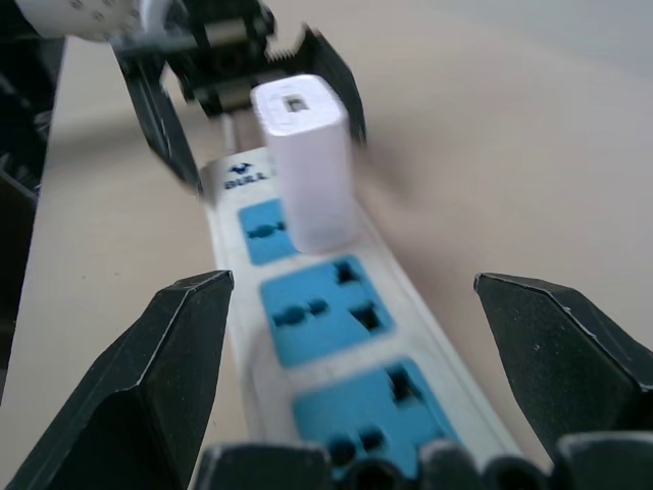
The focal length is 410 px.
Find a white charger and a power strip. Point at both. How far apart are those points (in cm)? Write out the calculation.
White charger: at (302, 116), depth ~ 11.5 cm
Power strip: at (311, 337), depth ~ 12.2 cm
Difference in the image plane ~ 6.5 cm
Depth difference = 12.2 - 11.5 = 0.7 cm
Distance = sqrt(difference in the image plane**2 + depth difference**2) = sqrt(6.5**2 + 0.7**2) = 6.5 cm
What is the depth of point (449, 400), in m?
0.11
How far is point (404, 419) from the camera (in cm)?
10.6
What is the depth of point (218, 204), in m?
0.17
